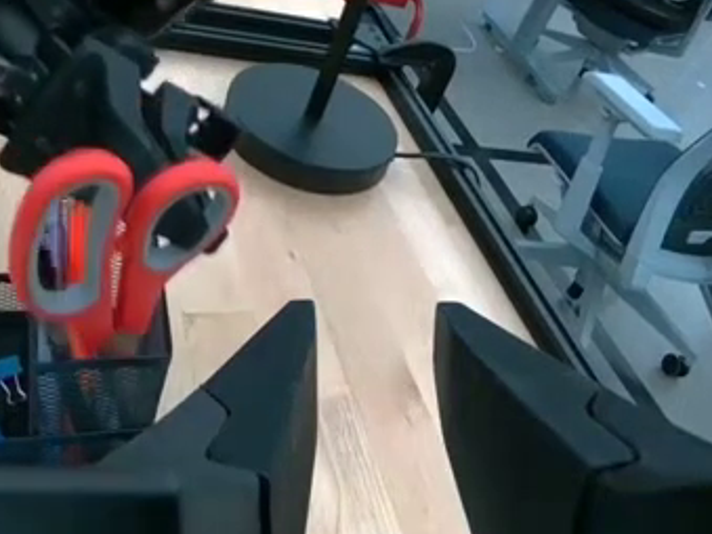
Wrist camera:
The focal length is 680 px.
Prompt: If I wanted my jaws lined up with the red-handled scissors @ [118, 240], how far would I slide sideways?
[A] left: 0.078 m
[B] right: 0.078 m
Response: A

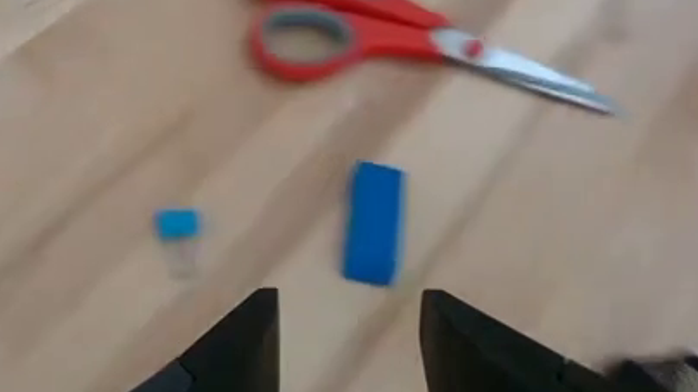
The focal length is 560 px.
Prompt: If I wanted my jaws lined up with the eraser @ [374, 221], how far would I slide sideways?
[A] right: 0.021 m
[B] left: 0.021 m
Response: A

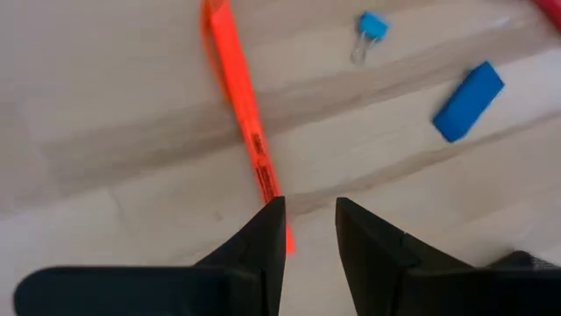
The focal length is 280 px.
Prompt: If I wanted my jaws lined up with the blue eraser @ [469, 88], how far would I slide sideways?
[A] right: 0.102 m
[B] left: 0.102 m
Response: A

